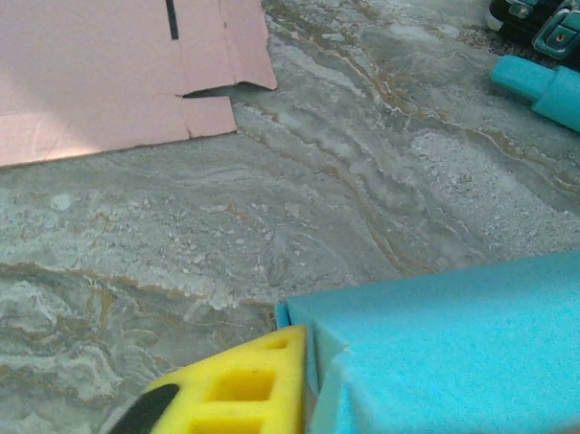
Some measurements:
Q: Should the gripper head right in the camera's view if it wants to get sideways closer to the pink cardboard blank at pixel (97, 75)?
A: no
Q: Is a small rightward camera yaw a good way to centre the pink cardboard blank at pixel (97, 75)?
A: no
